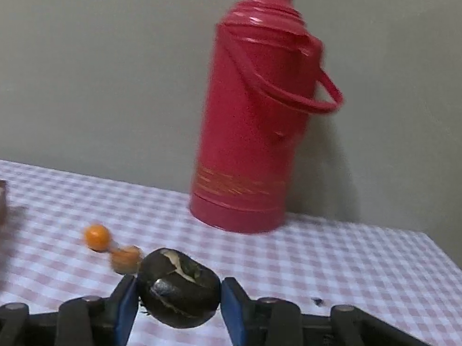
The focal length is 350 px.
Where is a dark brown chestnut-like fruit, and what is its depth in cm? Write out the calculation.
Location: (179, 291)
Endpoints: (139, 267), (214, 312)
Size in pixels = sqrt((214 - 139)**2 + (312 - 267)**2) = 87 px
Real size ~ 3.6 cm
Distance = focal length * real size / size in pixels = 350 * 3.6 / 87 = 14.5 cm
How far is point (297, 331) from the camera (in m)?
0.079
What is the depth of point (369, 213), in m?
0.607
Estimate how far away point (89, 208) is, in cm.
50.8
